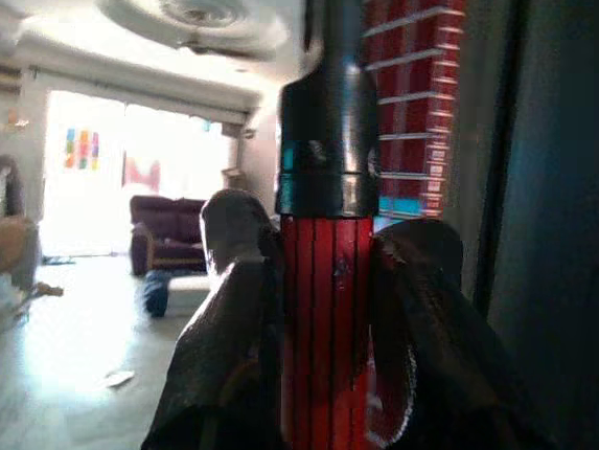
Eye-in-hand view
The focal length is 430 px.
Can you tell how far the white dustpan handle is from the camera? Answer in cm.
No white dustpan handle in view, so I can't say.
